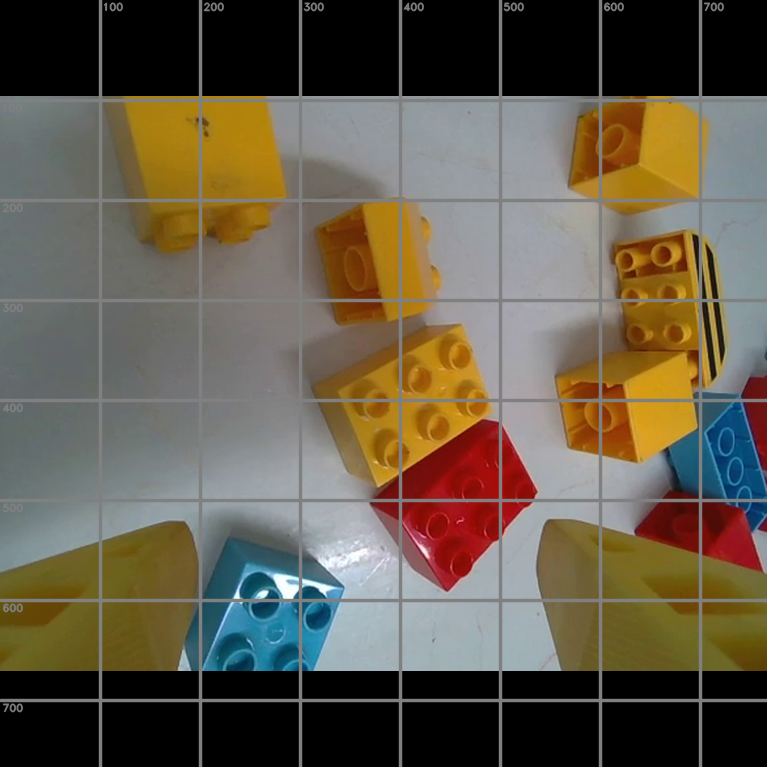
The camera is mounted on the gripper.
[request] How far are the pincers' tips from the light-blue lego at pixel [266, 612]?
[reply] 2.2 in.
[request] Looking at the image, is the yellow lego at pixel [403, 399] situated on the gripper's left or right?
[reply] It's right for the yellow lego at pixel [403, 399].
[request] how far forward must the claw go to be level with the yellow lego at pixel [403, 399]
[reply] Looks like 2.5 in.
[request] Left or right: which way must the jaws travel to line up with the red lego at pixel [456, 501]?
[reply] Right!
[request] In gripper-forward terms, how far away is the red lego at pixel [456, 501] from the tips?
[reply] Roughly 2.3 in.
